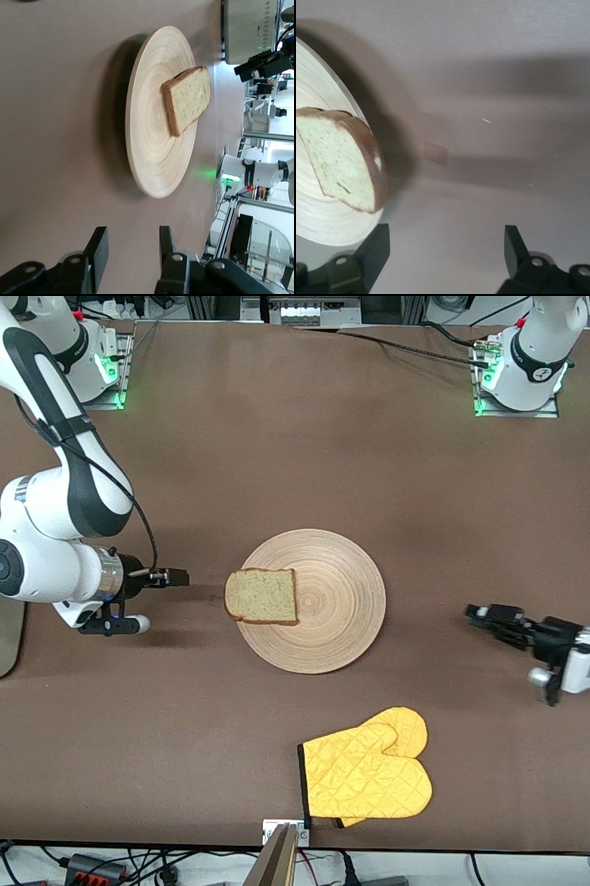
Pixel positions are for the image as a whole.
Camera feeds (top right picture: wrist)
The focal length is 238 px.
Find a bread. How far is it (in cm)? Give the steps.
Position in the image: (343, 159)
Endpoints: (326, 110), (369, 213)
Size in the image = sqrt((369 - 326)**2 + (213 - 110)**2) = 112 px
Real size ~ 11.3 cm
Distance from the camera = focal length * real size / size in the image = 238 * 11.3 / 112 = 24.0 cm
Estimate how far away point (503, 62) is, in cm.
20.3
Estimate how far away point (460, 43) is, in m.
0.209
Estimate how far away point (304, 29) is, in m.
0.260
